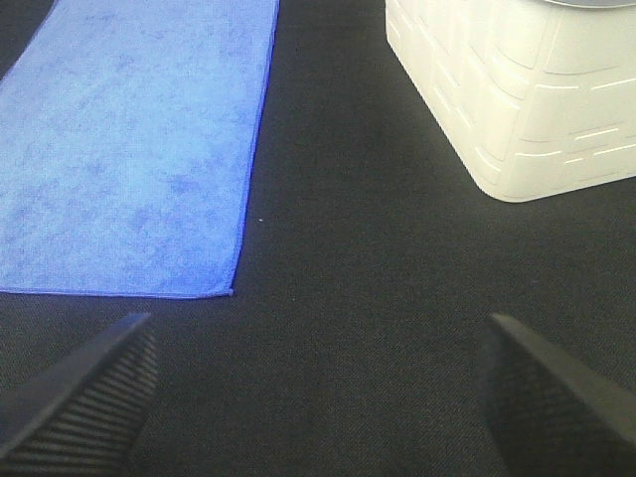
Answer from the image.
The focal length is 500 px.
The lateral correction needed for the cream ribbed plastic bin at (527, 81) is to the right.
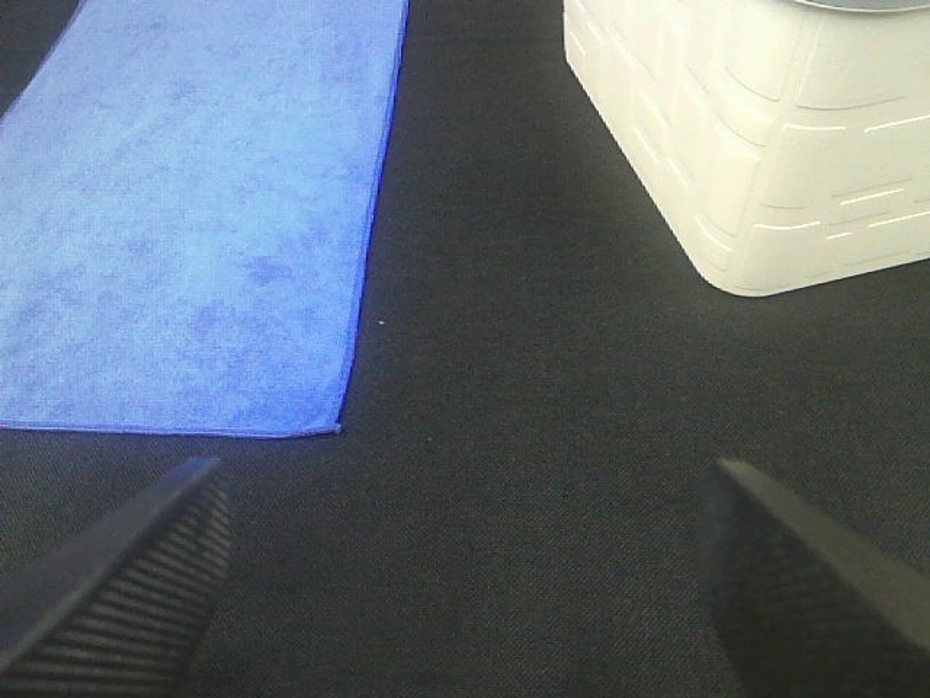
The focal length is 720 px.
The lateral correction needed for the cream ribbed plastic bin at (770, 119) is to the right.
